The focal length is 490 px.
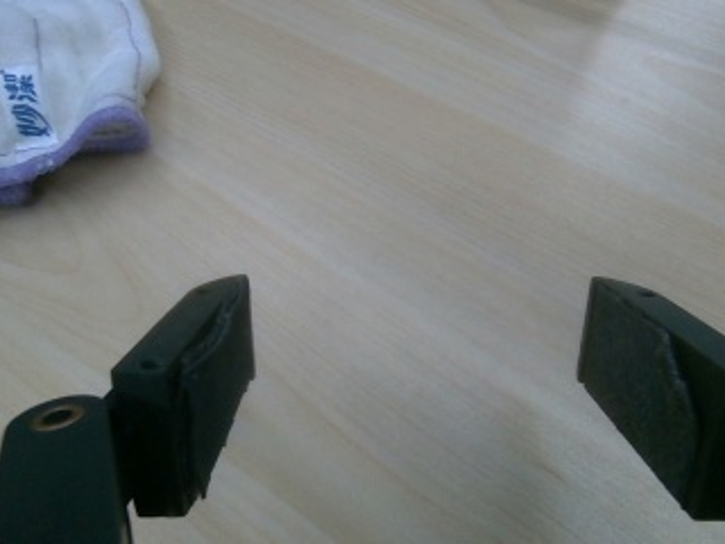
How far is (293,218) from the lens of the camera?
163 millimetres

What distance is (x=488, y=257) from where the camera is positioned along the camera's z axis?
0.152 meters

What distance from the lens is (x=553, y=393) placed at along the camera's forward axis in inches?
5.13

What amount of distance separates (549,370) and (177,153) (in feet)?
0.477

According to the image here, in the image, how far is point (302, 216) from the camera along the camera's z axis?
0.536ft

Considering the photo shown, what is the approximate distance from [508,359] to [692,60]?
15.2 centimetres

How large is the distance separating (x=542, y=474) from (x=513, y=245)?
67 mm

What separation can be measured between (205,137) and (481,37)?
12.0 cm

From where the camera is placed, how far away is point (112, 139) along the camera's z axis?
173 millimetres

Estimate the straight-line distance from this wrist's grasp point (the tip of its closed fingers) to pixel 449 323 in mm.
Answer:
34

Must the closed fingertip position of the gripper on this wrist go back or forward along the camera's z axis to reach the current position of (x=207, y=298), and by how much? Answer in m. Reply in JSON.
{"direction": "back", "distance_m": 0.024}

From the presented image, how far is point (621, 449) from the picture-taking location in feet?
0.402

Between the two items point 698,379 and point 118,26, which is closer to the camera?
point 698,379

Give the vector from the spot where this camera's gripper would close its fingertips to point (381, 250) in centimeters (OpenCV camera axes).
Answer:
(-0.5, -1.3, 4.3)

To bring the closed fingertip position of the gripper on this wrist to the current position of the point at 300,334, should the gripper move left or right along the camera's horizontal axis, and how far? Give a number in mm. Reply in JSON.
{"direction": "left", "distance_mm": 29}

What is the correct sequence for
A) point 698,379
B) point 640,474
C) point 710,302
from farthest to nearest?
point 710,302
point 640,474
point 698,379

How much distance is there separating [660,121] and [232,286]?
168 millimetres

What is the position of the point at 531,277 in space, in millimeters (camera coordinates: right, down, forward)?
(51, 2, 148)

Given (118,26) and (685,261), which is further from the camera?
(118,26)

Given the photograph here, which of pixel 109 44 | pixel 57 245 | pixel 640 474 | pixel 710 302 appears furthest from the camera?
pixel 109 44

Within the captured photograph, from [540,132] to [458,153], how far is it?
0.104ft

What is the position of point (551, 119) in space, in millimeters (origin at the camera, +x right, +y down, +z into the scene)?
(70, -56, 180)

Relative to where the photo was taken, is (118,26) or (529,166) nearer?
(529,166)

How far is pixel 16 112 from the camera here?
0.165 m

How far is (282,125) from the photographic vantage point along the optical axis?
18.4 cm

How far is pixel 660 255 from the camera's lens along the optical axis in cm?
14.9

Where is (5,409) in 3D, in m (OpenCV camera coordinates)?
(-0.098, 0.038, 0.136)
